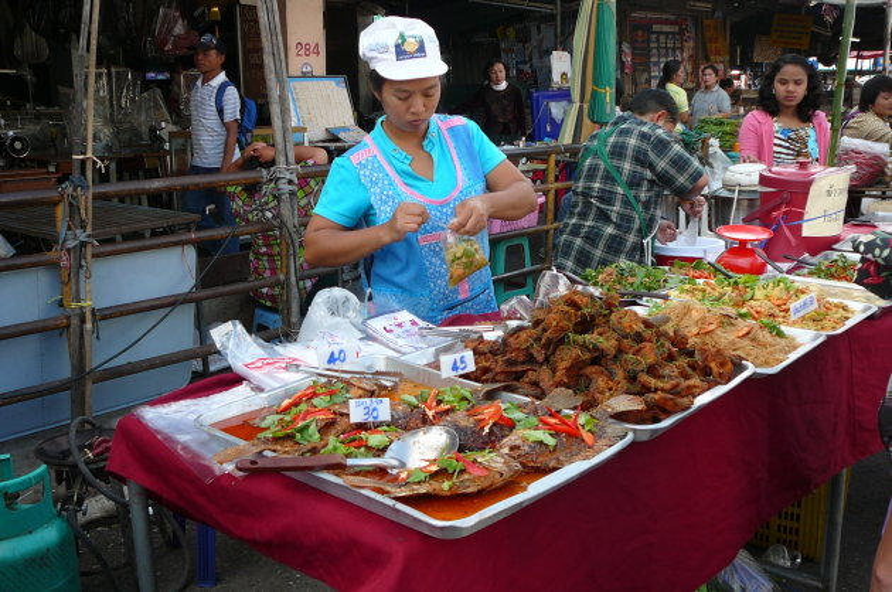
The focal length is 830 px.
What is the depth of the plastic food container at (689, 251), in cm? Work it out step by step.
Opposite edges: (653, 254), (725, 246)
Real span ≈ 32.5 cm
Apparent span = sqrt((725 - 653)^2 + (254 - 246)^2) = 72 px
Distance = focal length * real span / apparent span = 830 * 32.5 / 72 = 374.7 cm
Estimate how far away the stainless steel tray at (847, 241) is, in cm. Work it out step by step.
Opposite edges: (833, 248), (865, 234)
Real span ≈ 16.1 cm
Apparent span = sqrt((865 - 833)^2 + (248 - 234)^2) = 35 px
Distance = focal length * real span / apparent span = 830 * 16.1 / 35 = 381.8 cm
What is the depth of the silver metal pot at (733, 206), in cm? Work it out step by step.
Opposite edges: (707, 200), (759, 200)
Real span ≈ 24.1 cm
Apparent span = 759 - 707 = 52 px
Distance = focal length * real span / apparent span = 830 * 24.1 / 52 = 384.7 cm
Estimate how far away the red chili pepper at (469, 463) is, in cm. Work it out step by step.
Opposite edges: (458, 452), (482, 476)
Real span ≈ 6.5 cm
Apparent span = sqrt((482 - 458)^2 + (476 - 452)^2) = 34 px
Distance = focal length * real span / apparent span = 830 * 6.5 / 34 = 158.7 cm
